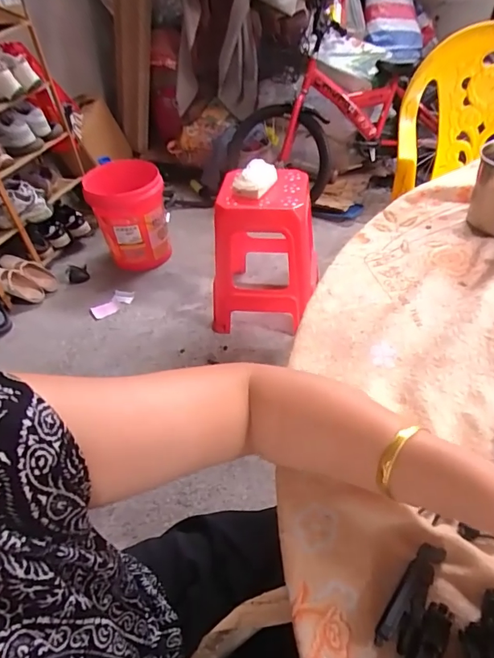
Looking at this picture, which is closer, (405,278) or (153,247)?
(405,278)

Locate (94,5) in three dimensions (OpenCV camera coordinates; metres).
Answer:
(-0.563, -1.194, 1.734)

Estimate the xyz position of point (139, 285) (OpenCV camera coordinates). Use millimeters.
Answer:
(-422, -169, 1761)

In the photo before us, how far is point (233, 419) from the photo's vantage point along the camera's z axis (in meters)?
0.33

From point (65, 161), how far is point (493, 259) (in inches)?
70.24

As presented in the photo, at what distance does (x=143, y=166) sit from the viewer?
168.1 cm

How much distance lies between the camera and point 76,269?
172.0 centimetres

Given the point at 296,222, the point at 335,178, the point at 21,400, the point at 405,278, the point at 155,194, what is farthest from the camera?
the point at 335,178

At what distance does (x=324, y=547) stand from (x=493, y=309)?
30.2 cm

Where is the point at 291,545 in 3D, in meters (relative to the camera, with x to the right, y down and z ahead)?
(0.033, 0.161, 0.313)

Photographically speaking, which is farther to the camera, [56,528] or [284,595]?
[284,595]

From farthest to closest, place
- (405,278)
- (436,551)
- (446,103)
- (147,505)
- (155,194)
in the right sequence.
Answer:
(155,194) > (446,103) > (147,505) > (405,278) > (436,551)

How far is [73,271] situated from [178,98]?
972 mm

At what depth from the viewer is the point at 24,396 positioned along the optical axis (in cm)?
23.7

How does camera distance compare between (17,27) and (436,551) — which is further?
(17,27)

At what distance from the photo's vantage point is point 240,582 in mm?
504

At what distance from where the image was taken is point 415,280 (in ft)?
1.66

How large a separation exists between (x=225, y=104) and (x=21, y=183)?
1.02 m

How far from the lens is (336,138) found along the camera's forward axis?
6.969 feet

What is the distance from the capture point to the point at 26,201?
158.9cm

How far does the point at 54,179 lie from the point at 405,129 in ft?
4.35

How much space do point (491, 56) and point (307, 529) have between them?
156.8cm

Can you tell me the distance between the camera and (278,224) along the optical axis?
4.139 feet
